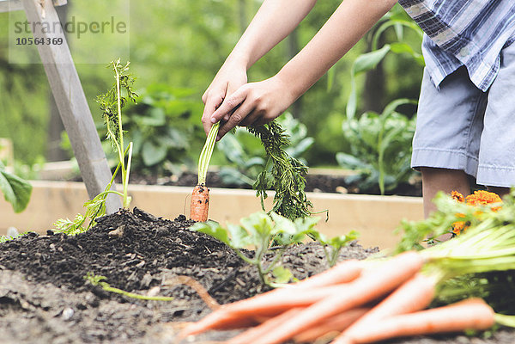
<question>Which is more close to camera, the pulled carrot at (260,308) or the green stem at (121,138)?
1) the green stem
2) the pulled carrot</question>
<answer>2</answer>
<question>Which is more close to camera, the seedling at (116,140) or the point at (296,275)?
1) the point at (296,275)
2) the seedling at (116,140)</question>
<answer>1</answer>
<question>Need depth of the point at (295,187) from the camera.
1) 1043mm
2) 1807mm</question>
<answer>1</answer>
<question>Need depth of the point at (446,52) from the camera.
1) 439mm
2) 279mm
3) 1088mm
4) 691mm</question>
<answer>3</answer>
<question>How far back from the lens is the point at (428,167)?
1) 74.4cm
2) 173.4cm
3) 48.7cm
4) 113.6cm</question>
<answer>4</answer>
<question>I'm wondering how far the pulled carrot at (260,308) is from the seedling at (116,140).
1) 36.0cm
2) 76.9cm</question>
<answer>1</answer>
